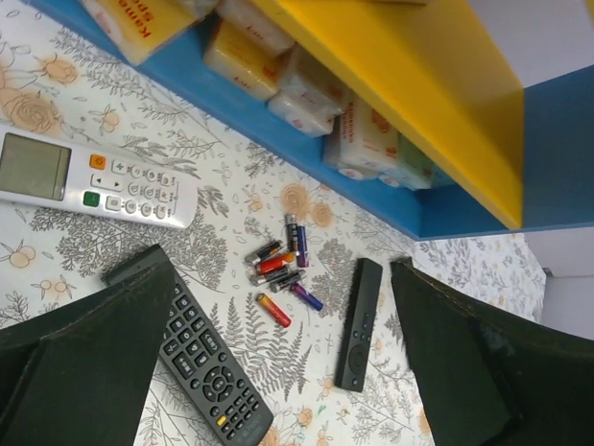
[INFO] the spot at <470, 364> camera distance: 8.8 cm
[INFO] the spot at <504, 326> distance from lens: 8.5 cm
[INFO] the spot at <577, 269> depth estimate: 91.0 cm
